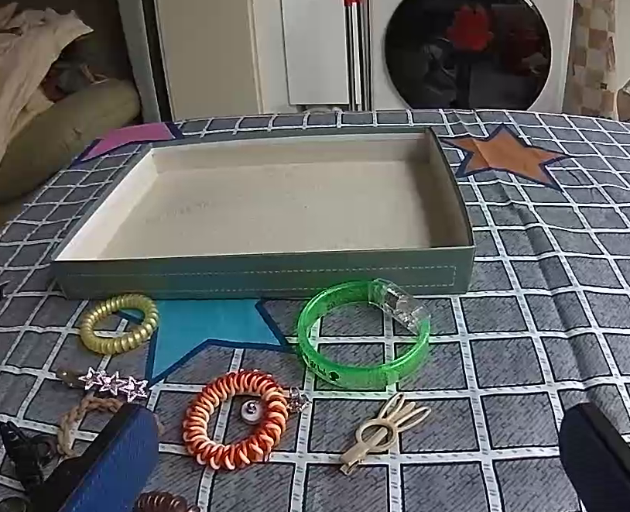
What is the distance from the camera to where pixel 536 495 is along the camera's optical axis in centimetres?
17.7

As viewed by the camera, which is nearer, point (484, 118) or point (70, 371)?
point (70, 371)

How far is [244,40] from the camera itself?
110.1 centimetres

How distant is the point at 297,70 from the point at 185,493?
1.426 metres

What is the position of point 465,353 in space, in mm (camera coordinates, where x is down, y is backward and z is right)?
(55, -256, 85)

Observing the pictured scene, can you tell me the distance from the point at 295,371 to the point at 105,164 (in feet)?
1.402

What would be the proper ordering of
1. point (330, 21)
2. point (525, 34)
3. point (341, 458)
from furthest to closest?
point (330, 21), point (525, 34), point (341, 458)

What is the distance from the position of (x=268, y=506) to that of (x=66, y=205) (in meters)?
0.413

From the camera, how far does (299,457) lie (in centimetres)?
21.1

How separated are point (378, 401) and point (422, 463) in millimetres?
43

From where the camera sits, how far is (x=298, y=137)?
0.463m

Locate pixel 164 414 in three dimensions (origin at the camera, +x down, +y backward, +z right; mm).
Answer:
(84, -239, -83)

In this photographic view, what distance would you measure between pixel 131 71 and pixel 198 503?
1.350 metres

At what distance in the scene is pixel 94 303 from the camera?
0.322 metres

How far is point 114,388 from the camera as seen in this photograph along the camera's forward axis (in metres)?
0.247

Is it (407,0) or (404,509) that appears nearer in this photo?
(404,509)

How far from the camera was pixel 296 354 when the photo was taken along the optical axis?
26.9 cm

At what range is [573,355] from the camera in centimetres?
24.2

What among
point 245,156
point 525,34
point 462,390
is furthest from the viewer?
point 525,34

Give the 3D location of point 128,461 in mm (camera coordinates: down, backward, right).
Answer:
(44, -91, -41)

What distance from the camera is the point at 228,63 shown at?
3.752ft
